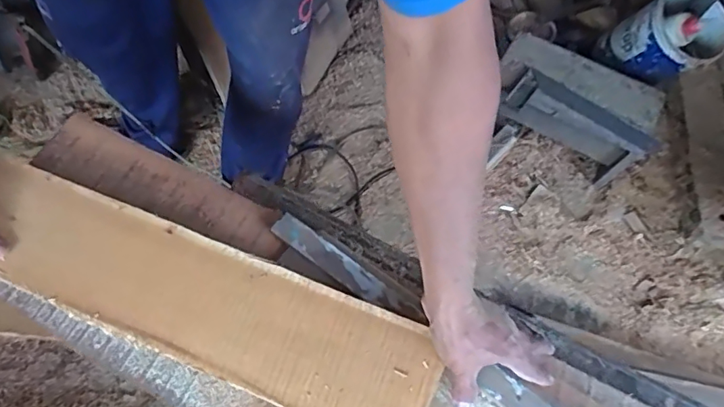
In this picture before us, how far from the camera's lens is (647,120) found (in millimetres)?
1235

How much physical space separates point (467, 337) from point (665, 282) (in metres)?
0.924

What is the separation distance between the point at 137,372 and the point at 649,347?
3.476 feet

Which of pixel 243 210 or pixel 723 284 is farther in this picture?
pixel 723 284

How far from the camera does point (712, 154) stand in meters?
1.299

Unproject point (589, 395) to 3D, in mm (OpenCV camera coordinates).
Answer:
(233, 202, 546)

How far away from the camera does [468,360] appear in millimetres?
462

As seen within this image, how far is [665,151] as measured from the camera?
134.5cm

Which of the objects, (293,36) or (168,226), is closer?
(168,226)

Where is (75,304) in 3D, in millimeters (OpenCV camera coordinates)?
(-305, 107, 488)

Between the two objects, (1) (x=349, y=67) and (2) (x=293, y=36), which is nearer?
(2) (x=293, y=36)

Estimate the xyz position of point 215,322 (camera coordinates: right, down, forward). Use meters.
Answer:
(-0.152, 0.124, 0.494)

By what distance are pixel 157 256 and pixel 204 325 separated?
0.313 ft

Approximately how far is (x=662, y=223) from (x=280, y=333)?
1078 millimetres

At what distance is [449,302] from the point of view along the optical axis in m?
0.449

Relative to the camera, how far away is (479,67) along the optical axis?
0.370 metres

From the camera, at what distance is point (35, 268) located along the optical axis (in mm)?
497

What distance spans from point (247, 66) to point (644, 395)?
24.51 inches

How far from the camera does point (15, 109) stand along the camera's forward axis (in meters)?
1.099

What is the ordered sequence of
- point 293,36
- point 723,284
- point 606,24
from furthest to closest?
1. point 606,24
2. point 723,284
3. point 293,36

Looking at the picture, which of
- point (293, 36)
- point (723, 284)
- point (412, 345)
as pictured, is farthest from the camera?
point (723, 284)

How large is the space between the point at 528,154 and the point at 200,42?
0.841m

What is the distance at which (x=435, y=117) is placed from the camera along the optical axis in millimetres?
391
